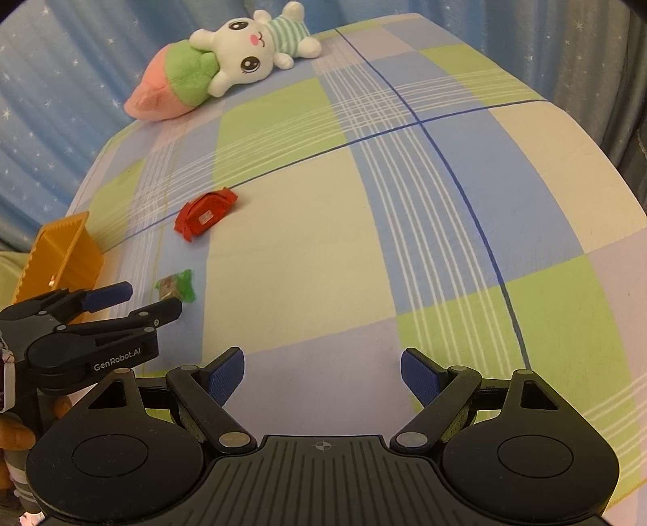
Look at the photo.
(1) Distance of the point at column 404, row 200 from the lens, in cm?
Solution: 22.1 cm.
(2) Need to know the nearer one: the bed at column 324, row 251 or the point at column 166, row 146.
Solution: The bed at column 324, row 251.
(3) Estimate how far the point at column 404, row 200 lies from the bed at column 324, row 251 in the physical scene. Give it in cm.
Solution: 7.3 cm.
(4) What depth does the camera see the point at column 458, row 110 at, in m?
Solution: 0.247 m.
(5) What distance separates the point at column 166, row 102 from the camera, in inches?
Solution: 14.6 in.
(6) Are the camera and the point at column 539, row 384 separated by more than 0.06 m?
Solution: Yes.
